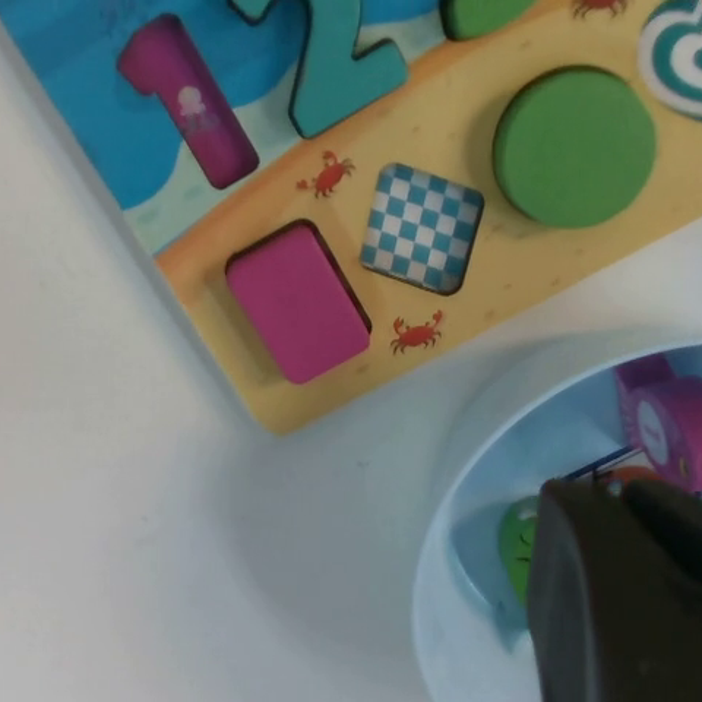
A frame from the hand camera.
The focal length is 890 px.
How far is the green disc @ x=575, y=142 located from the long blue board @ x=449, y=161? (in m)
=> 0.026 m
will need to grip the green disc @ x=575, y=142, how wide is it
(in m)
=> 0.034 m
